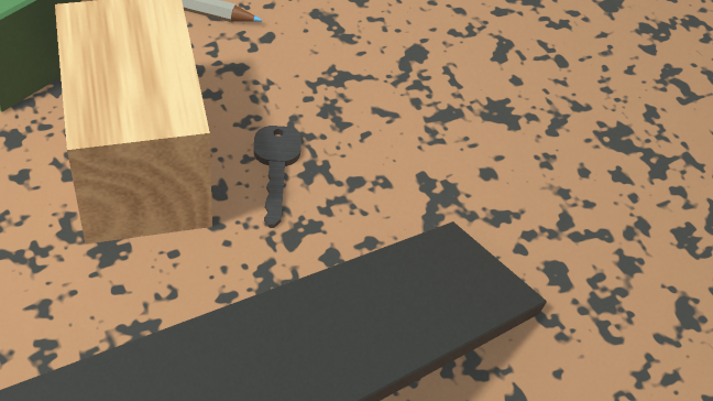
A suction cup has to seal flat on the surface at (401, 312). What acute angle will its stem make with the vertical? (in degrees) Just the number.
22
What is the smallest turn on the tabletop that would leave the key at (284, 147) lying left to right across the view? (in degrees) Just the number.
90
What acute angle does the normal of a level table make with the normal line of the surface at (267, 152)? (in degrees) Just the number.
1
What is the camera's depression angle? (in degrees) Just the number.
50
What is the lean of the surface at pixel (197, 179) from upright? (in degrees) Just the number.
0
